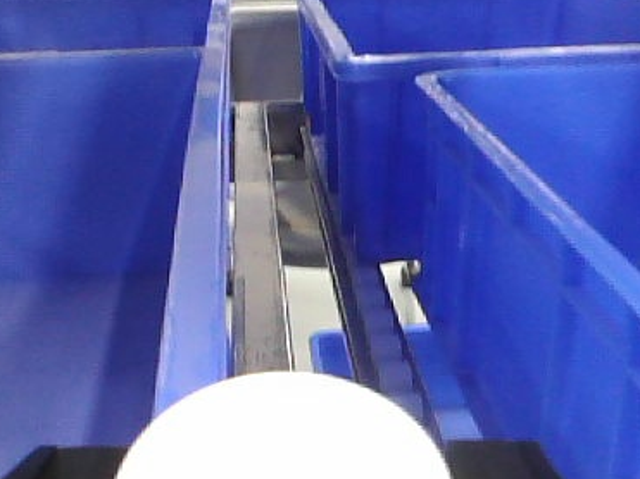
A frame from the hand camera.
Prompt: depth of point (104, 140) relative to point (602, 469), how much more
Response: 25.0 cm.

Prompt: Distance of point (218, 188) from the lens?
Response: 35.8 cm.

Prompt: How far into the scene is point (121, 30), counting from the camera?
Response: 95.0 cm.

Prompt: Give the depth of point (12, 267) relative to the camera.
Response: 61.4 cm.

